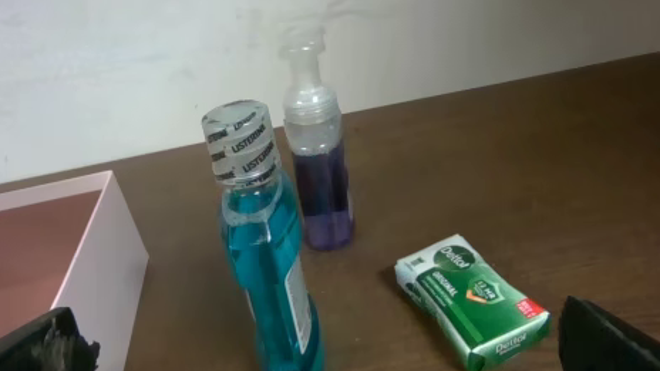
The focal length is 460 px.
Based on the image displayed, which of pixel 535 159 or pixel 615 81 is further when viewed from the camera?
pixel 615 81

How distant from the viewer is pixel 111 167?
1.946 feet

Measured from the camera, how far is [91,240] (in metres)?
0.296

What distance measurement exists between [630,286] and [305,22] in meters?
0.425

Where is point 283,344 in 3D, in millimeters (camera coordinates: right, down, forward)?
(-25, 84, 247)

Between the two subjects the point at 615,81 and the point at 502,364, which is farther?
the point at 615,81

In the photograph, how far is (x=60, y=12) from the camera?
20.16 inches

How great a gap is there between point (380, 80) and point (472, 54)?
0.124 metres

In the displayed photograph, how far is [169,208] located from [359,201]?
20.2 centimetres

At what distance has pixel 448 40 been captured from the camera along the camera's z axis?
0.593 m

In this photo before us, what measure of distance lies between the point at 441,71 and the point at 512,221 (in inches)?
11.19

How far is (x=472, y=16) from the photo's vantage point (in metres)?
0.580

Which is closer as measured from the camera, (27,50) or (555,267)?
(555,267)

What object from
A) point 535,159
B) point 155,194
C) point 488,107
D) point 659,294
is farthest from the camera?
point 488,107

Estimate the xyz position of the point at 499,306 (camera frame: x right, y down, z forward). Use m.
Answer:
(0.099, 0.071, 0.281)

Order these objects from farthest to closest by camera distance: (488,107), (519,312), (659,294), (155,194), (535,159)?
1. (488,107)
2. (155,194)
3. (535,159)
4. (659,294)
5. (519,312)

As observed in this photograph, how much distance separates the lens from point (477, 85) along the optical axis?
632 mm

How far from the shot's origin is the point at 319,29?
56.4cm

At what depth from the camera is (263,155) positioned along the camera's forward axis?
0.206 metres

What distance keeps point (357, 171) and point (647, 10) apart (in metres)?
0.449

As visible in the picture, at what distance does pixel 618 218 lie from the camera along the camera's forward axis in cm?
38.2

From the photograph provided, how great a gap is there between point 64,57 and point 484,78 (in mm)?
540

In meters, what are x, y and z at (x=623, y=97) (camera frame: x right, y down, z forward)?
(0.348, -0.105, 0.563)
